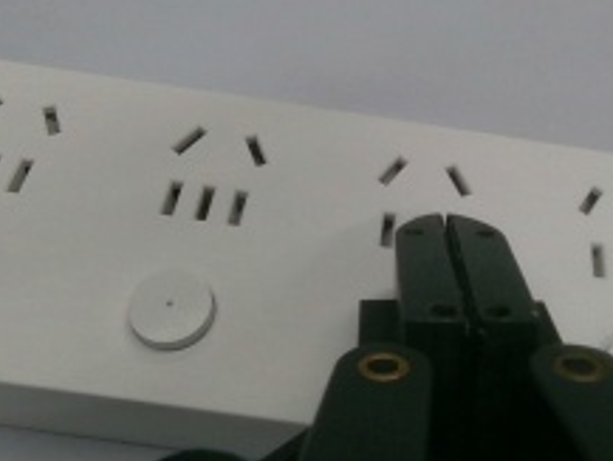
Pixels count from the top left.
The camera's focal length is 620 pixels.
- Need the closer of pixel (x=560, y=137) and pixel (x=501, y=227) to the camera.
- pixel (x=501, y=227)
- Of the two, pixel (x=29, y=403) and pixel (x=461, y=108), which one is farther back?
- pixel (x=461, y=108)
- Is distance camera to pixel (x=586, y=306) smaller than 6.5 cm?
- no
